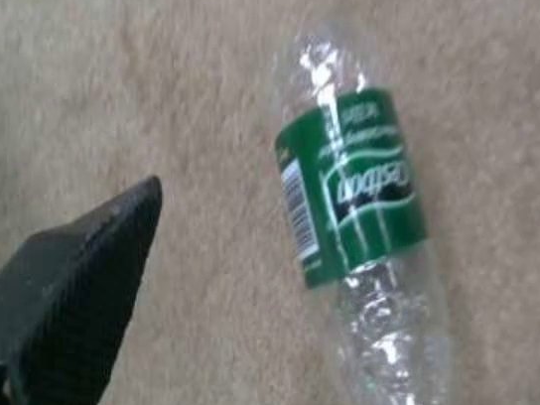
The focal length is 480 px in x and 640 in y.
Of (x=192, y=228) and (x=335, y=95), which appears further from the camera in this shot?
(x=192, y=228)

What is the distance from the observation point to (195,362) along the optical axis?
11.41 inches

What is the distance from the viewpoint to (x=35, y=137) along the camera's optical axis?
1.116 feet

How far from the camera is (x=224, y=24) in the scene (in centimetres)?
30.4

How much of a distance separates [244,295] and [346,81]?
0.11 metres

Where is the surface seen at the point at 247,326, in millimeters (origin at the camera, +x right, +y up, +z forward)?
(-11, -53, 281)

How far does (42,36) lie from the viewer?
0.35 meters

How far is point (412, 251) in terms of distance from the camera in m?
0.21

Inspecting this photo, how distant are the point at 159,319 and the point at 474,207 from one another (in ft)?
0.62

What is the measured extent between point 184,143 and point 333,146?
0.403 feet

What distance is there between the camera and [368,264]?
0.677ft

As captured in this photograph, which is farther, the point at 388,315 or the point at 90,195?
the point at 90,195

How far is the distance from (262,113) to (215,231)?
0.193 ft

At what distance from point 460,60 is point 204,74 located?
152 mm

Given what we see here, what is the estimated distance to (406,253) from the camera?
0.680 ft

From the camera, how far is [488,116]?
249 mm

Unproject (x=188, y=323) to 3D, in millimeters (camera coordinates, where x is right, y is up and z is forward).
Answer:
(-46, -53, 294)

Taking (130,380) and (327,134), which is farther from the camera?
(130,380)

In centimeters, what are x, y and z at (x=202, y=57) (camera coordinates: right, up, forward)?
(-3.9, 6.7, 30.7)

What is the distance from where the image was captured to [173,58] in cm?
31.3

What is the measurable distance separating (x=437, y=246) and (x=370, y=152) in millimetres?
75
